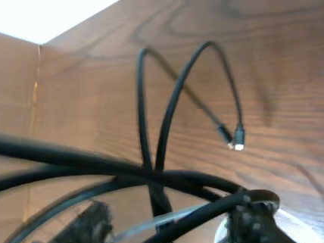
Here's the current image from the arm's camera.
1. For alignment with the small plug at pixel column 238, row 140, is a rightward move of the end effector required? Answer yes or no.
yes
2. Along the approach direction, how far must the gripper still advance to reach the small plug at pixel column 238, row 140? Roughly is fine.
22 cm
